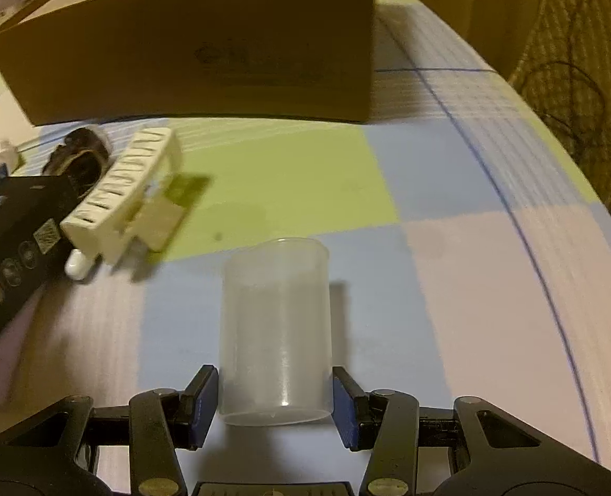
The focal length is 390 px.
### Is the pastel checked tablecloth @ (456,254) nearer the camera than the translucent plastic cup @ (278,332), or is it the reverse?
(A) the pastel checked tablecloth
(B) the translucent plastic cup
B

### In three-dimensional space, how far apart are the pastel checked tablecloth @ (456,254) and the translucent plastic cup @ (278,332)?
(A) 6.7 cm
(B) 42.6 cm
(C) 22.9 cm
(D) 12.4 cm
D

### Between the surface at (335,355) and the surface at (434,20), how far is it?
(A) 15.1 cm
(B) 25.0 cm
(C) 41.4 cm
C

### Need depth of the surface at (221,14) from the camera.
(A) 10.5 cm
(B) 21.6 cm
B

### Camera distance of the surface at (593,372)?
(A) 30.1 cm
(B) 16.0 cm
B

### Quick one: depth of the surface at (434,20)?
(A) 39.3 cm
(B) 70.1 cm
A

